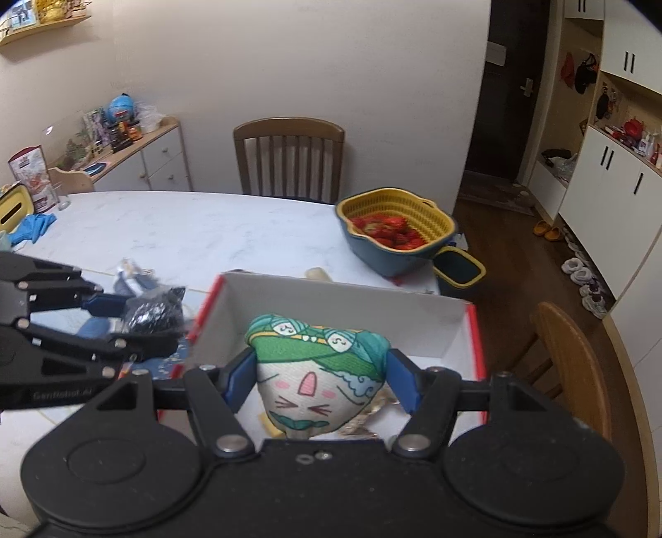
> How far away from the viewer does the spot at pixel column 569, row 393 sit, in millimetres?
It's 345 mm away.
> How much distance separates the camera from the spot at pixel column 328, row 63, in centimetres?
96.5 cm or so.
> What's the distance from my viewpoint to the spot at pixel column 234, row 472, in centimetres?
Estimated at 4.7 cm.
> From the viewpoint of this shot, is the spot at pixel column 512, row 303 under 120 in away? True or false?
true
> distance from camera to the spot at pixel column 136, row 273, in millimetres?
Roughly 382 mm from the viewpoint.
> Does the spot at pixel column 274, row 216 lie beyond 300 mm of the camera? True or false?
true
